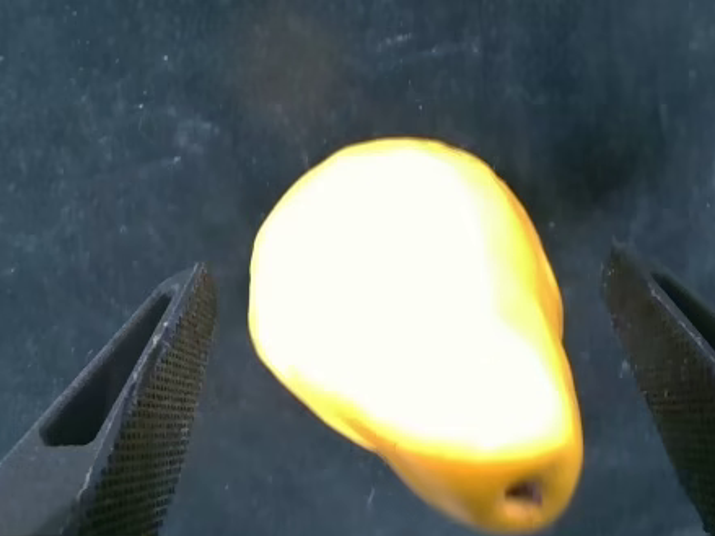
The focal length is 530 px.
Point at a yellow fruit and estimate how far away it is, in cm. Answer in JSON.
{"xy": [406, 318], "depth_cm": 8.3}
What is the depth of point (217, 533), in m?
0.178
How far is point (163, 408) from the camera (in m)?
0.090
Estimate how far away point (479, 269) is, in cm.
8.5
